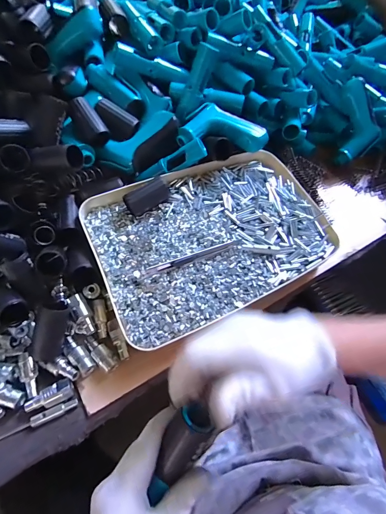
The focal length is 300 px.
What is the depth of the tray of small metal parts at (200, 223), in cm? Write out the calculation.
Opposite edges: (103, 282), (315, 203)
True span ~ 32.1 cm
Apparent span = sqrt((315 - 103)**2 + (282 - 203)**2) = 226 px
Depth = focal length * true span / apparent span = 300 * 32.1 / 226 = 42.6 cm
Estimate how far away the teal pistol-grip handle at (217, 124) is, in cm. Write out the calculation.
Opposite edges: (178, 130), (268, 138)
True span ~ 14.1 cm
Apparent span = sqrt((268 - 178)**2 + (138 - 130)**2) = 90 px
Depth = focal length * true span / apparent span = 300 * 14.1 / 90 = 47.0 cm
